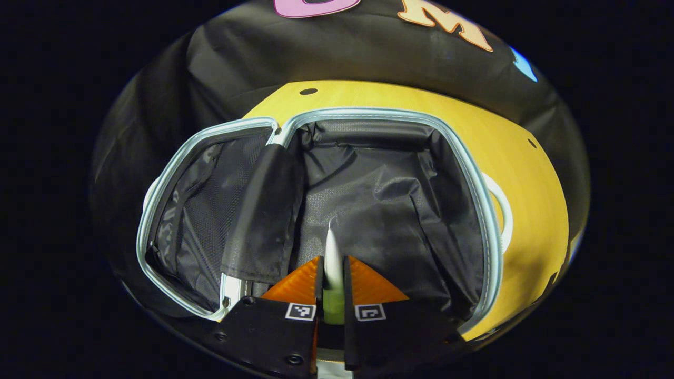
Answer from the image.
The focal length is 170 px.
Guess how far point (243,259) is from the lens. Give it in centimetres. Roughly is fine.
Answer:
11 cm
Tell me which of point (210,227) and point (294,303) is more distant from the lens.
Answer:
point (210,227)
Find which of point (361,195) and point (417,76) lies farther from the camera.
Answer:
point (417,76)
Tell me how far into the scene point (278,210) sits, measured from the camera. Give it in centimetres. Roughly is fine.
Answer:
16 cm
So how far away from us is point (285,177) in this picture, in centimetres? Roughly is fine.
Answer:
18 cm
